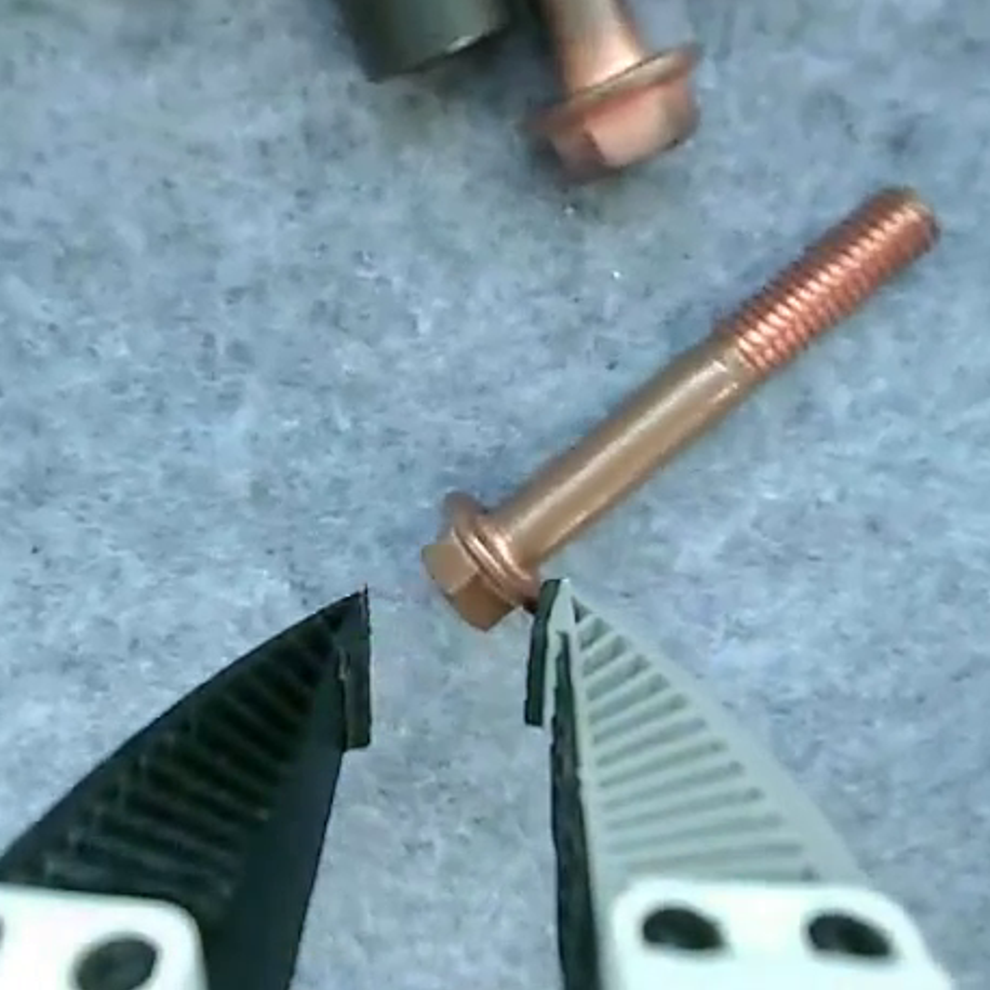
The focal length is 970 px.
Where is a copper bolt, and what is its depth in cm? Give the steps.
Pixel: (679, 400)
Opposite edges: (443, 595), (898, 188)
Size in pixels = √((898 − 443)² + (595 − 188)²) = 610 px
Actual size ≈ 7.4 cm
Depth = focal length × actual size / size in pixels = 970 × 7.4 / 610 = 11.8 cm
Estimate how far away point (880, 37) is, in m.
0.112
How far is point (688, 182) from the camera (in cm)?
11.8
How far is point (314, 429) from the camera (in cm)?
12.9
